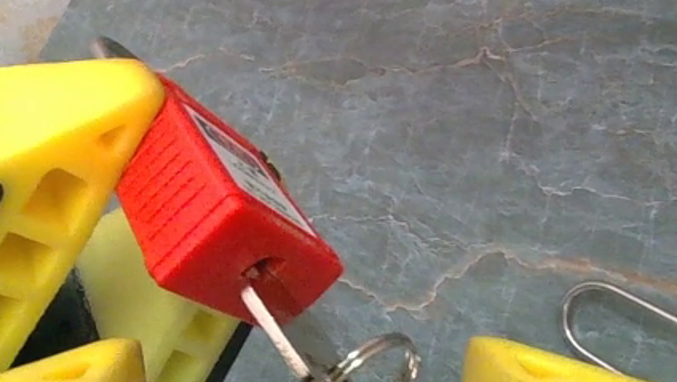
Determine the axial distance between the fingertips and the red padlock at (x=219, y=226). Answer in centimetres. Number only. 1.5
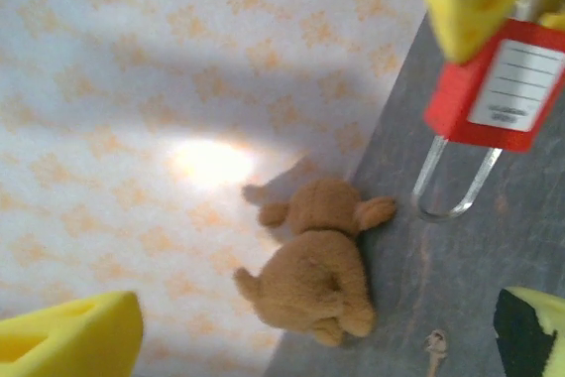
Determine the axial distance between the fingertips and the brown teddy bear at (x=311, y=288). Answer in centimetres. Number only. 28.3
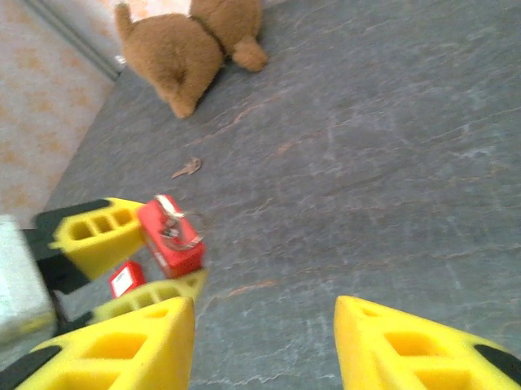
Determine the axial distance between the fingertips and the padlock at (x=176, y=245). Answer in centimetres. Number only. 6.5
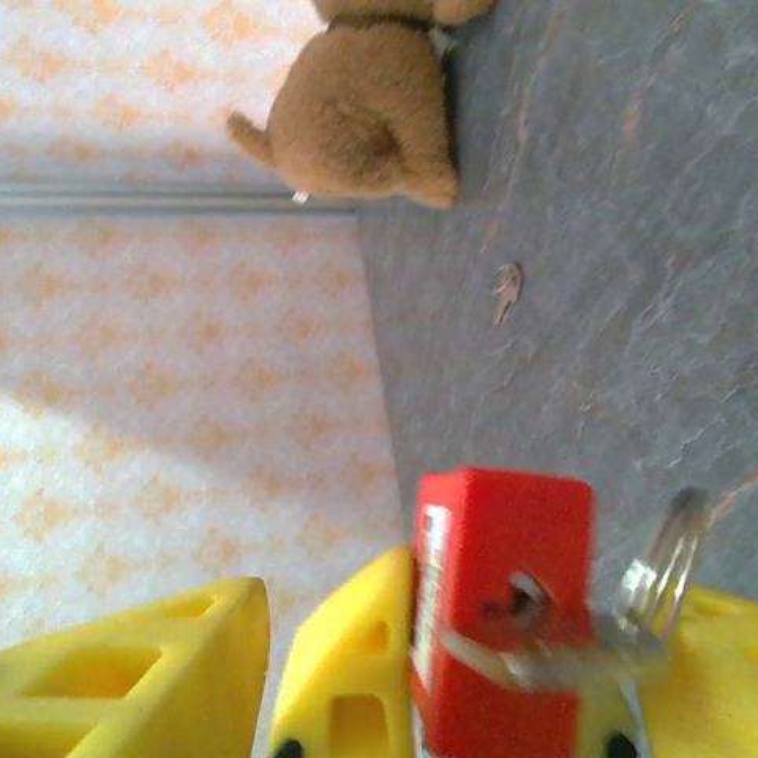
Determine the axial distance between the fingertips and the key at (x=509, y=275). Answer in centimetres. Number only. 34.0
